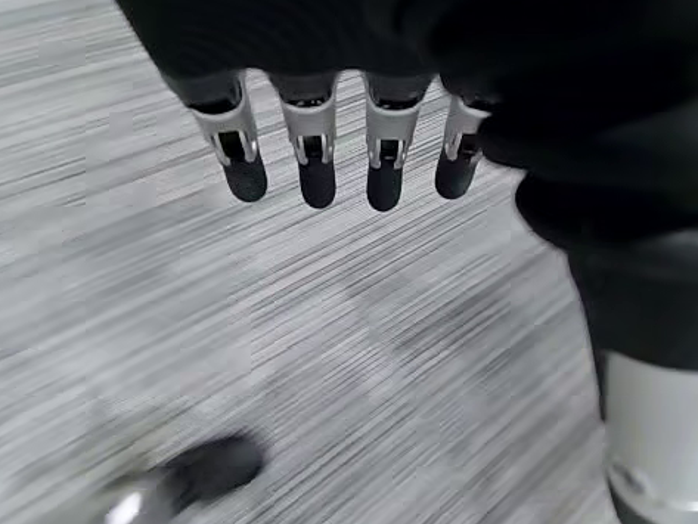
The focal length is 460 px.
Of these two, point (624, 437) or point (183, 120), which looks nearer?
point (624, 437)

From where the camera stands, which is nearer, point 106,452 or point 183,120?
point 106,452

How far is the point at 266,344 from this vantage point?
642mm

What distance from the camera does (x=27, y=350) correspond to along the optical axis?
565mm

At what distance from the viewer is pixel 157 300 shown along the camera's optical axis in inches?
24.53

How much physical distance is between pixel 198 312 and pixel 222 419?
5.79 inches

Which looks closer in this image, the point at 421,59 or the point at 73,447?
the point at 421,59

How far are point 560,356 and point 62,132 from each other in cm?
83.7

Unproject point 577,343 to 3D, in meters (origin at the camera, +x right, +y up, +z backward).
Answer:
(0.414, -0.147, -0.802)

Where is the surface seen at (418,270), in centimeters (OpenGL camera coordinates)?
(11.4, -1.5, -75.2)

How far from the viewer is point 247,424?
0.600 meters

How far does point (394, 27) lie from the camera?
0.066 metres

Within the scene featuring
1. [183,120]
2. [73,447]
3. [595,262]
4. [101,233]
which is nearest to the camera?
[595,262]

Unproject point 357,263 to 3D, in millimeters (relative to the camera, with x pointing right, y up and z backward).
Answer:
(14, -3, -725)

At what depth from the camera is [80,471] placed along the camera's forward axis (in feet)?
1.761

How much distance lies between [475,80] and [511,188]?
0.868 meters

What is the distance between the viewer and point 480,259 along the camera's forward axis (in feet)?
2.616

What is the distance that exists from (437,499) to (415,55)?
2.252ft

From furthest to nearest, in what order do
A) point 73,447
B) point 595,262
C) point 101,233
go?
point 101,233, point 73,447, point 595,262

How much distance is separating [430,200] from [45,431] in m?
0.637

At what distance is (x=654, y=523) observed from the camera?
73 millimetres

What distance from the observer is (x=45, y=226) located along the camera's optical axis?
61.9 cm

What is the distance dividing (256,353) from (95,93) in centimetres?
43.1
